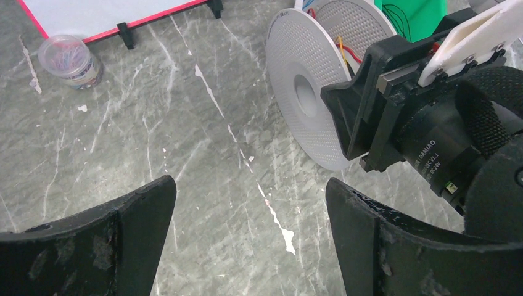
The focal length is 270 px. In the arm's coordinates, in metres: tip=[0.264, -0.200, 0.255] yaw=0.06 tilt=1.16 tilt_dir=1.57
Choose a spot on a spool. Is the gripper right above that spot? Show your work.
Spool: at (303, 98)
Going straight down, the gripper lands at: (234, 207)
Offset right in the picture ~ 0.081 m
Offset up in the picture ~ 0.131 m
Picture right, in the arm's axes = (cos(yaw), sin(yaw)) = (cos(0.06), sin(0.06)) = (0.998, 0.060)
Picture up, in the arm's axes = (-sin(yaw), cos(yaw)) = (-0.060, 0.998)
Move = offset right * picture right + offset up * picture up = 0.081 * (0.998, 0.060) + 0.131 * (-0.060, 0.998) = (0.073, 0.136) m
New position = tip + move = (0.264, -0.200) + (0.073, 0.136) = (0.337, -0.064) m
Distance to move = sqrt(0.073**2 + 0.136**2) = 0.154 m
Lined up (within 0.02 m)? 0.154 >= 0.02, so no
